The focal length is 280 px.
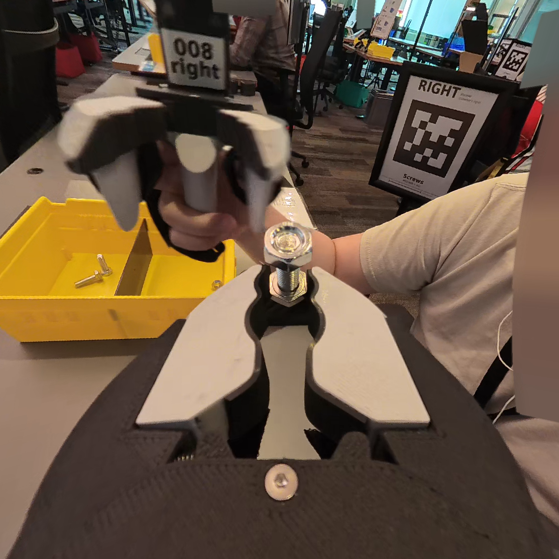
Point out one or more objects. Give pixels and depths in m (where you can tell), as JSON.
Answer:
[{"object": "silver hex nut", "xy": [287, 297], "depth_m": 0.122}, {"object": "silver bolt", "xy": [288, 245], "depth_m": 0.096}, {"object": "yellow bin", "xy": [48, 310], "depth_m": 0.332}, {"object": "loose nut", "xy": [216, 284]}]

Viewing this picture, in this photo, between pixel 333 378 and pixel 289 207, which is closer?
pixel 333 378

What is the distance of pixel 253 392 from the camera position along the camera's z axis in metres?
0.070

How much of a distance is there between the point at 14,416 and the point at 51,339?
0.316 ft

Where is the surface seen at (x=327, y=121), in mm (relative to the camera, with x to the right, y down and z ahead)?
(666, -2128, 3836)

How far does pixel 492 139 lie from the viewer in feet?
4.446

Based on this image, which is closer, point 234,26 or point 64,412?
point 64,412

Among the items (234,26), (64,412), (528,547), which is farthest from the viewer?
(234,26)

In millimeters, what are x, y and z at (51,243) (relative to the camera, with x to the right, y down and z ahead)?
(-358, -54, 458)

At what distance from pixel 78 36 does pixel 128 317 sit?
542.8 cm

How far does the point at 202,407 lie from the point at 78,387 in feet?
1.242

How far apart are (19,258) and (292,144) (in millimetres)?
2888

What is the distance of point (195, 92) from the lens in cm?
19.4

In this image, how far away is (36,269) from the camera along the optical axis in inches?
16.65

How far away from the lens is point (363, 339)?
0.084 meters

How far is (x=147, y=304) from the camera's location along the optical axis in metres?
0.345

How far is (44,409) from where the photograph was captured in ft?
1.075

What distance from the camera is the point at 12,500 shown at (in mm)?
269
